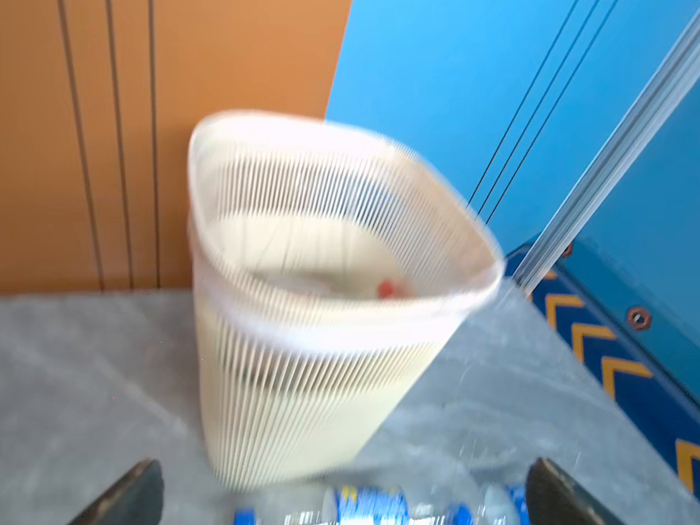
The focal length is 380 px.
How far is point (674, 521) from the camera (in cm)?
53.9
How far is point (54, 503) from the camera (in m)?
0.358
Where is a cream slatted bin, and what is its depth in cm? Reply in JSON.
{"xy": [323, 214], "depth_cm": 47.0}
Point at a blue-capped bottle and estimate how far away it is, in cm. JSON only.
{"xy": [312, 521], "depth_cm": 40.6}
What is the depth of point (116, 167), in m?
0.451
